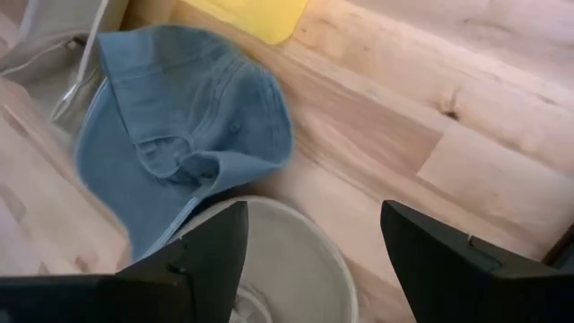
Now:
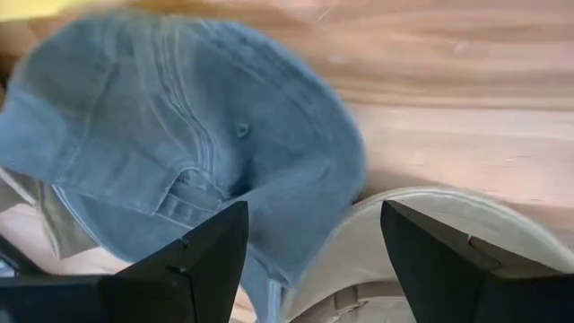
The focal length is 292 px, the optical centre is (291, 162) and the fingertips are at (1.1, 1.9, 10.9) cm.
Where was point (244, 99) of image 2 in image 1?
[249, 111]
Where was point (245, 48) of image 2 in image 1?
[269, 89]
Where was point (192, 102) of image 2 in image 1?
[225, 95]
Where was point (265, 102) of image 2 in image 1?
[257, 119]
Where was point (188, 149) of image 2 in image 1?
[193, 123]
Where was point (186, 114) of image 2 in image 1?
[216, 99]
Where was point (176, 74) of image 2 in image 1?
[230, 77]
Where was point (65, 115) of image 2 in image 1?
[153, 57]
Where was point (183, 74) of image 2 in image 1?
[234, 79]
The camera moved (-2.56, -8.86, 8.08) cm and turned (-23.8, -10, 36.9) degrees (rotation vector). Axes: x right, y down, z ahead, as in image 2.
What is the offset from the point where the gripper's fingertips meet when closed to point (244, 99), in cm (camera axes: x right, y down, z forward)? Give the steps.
In image 1: (249, 111)
Lens distortion: small
Corrected for the turn = (249, 111) rotated by (23.8, 10, -36.9) degrees = (228, 6)
Disparity in y = 6 - 99 = -93 px
Pixels from centre = 6 - 162 = -156 px
Depth = (focal length * move down - pixels from centre * move ahead) / disparity = (292 * (-8.86) - (-156) * 8.08) / (-93) = (-2587.12 - (-1260.48)) / (-93) = -1326.64 / (-93) = 14.3 cm
Right of the camera = (x - centre x) * depth / focal length = (244 - 291) * 14.3 / 292 = -2.3 cm
Down from the camera = (y - centre y) * depth / focal length = (99 - 162) * 14.3 / 292 = -3.1 cm
From the fingertips = (right, down, depth) - fingertips = (-2.3, -3.1, 14.3) - (1.1, 1.9, 10.9) = (-3.4, -5.0, 3.4) cm
Between the fingers? no
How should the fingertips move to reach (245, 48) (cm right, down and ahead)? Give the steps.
In image 1: (269, 89)
Lens distortion: small
Corrected for the turn = (269, 89) rotated by (23.8, 10, -36.9) degrees = (228, -34)
Disparity in y = -34 - 48 = -82 px
Pixels from centre = -34 - 162 = -196 px
Depth = (focal length * move down - pixels from centre * move ahead) / disparity = (292 * (-8.86) - (-196) * 8.08) / (-82) = (-2587.12 - (-1583.68)) / (-82) = -1003.44 / (-82) = 12.2 cm
Right of the camera = (x - centre x) * depth / focal length = (245 - 291) * 12.2 / 292 = -1.9 cm
Down from the camera = (y - centre y) * depth / focal length = (48 - 162) * 12.2 / 292 = -4.8 cm
From the fingertips = (right, down, depth) - fingertips = (-1.9, -4.8, 12.2) - (1.1, 1.9, 10.9) = (-3.0, -6.7, 1.3) cm
Between the fingers? no
